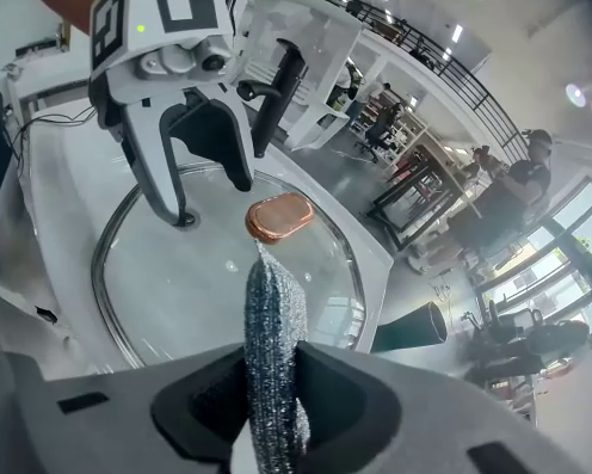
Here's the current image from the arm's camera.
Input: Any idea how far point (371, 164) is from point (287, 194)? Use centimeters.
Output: That's roughly 385.9 centimeters.
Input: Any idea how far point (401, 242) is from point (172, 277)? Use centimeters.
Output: That's roughly 186.6 centimeters.
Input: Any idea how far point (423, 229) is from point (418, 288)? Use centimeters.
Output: That's roughly 55.5 centimeters.
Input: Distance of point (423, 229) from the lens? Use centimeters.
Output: It's 143.5 centimeters away.
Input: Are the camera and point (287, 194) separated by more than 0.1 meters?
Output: Yes.
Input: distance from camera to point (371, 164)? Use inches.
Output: Looks like 133.8 inches.
